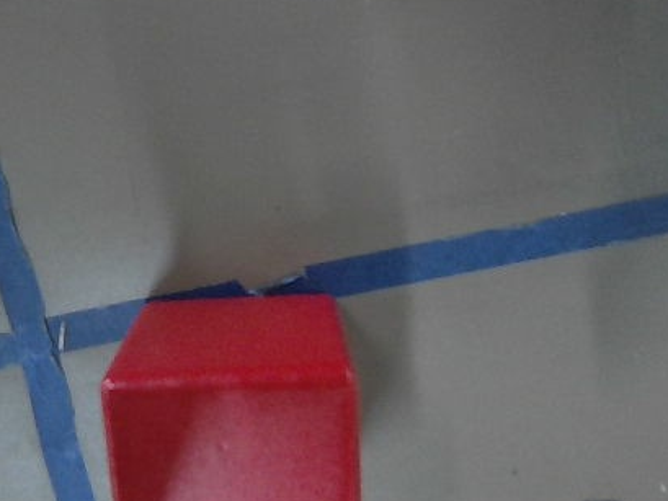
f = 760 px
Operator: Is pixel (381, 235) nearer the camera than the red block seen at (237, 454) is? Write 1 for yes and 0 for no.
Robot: 0
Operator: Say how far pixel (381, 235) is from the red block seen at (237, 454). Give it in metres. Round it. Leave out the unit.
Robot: 0.07
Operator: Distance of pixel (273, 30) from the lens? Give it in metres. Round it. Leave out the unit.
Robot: 0.18
